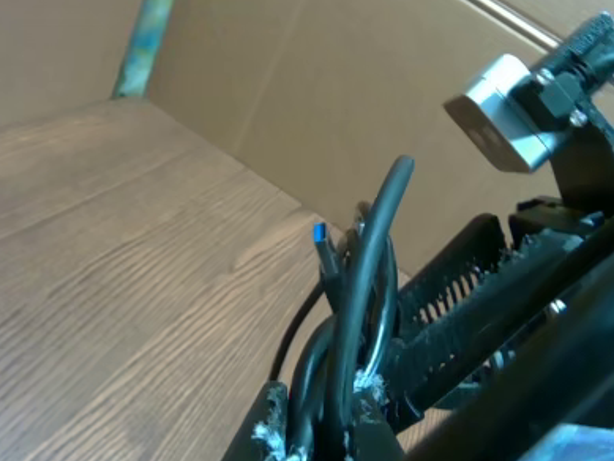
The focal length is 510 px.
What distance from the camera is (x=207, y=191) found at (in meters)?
0.85

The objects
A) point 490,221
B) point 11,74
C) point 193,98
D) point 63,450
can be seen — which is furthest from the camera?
point 193,98

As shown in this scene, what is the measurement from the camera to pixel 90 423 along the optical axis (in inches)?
18.95

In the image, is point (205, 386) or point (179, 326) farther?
point (179, 326)

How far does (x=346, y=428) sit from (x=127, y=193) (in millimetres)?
725

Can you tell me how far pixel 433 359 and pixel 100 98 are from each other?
0.87 metres

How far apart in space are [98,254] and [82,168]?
0.575 feet

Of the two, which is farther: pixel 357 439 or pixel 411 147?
pixel 411 147

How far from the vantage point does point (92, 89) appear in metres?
0.86

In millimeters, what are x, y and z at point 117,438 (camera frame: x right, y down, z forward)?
(-176, 193, 482)

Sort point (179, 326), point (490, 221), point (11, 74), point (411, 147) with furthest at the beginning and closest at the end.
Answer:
point (411, 147)
point (11, 74)
point (179, 326)
point (490, 221)

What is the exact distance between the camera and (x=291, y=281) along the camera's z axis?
30.12 inches

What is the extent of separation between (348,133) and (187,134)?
30.4cm

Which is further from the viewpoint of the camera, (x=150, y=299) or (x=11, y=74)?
(x=11, y=74)

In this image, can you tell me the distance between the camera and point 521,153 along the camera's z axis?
0.611 feet

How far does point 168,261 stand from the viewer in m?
0.69

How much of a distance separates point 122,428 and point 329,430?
46.9 cm

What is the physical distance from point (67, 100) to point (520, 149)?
2.637 ft

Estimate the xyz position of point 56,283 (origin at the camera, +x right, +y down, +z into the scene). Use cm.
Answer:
(-28.0, 5.9, 58.2)

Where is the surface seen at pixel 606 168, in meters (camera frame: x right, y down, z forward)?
(0.111, -0.023, 0.184)

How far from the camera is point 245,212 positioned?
84.8 centimetres

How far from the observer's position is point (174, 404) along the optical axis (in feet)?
1.74

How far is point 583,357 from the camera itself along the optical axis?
0.161 feet
